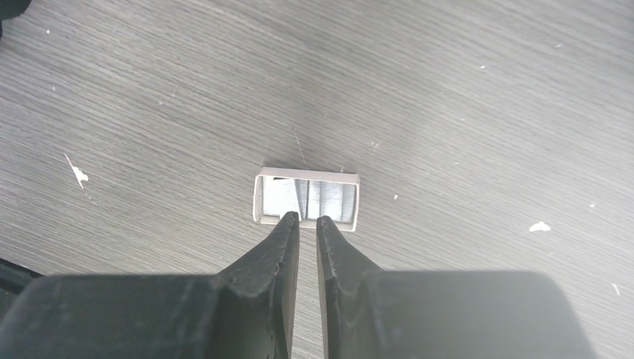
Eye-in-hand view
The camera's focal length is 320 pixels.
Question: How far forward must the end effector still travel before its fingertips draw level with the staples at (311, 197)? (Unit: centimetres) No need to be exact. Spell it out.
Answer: three centimetres

